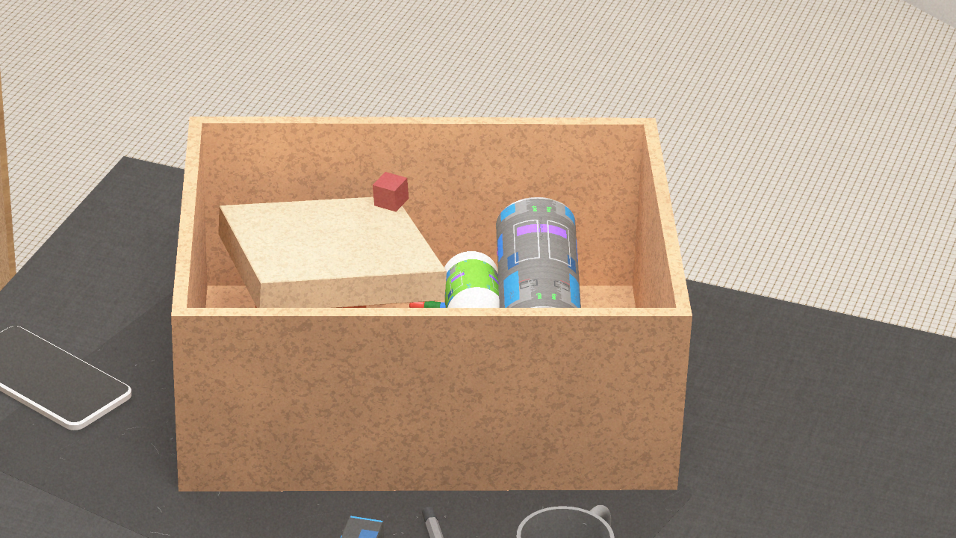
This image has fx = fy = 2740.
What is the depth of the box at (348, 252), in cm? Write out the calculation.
Real size ≈ 16.4 cm
Endpoints: (231, 259), (430, 248)
Apparent size = √((430 - 231)² + (259 - 248)²) = 199 px
Distance from the camera = focal length × real size / apparent size = 2740 × 16.4 / 199 = 225.8 cm
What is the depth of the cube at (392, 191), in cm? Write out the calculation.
Real size ≈ 3.2 cm
Endpoints: (373, 186), (408, 196)
Apparent size = √((408 - 373)² + (196 - 186)²) = 36 px
Distance from the camera = focal length × real size / apparent size = 2740 × 3.2 / 36 = 243.6 cm
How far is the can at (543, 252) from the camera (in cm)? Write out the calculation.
Real size ≈ 6.4 cm
Endpoints: (497, 255), (577, 251)
Apparent size = √((577 - 497)² + (255 - 251)²) = 80 px
Distance from the camera = focal length × real size / apparent size = 2740 × 6.4 / 80 = 219.2 cm
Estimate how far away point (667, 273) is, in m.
2.183
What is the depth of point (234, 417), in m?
2.150
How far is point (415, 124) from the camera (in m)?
2.344
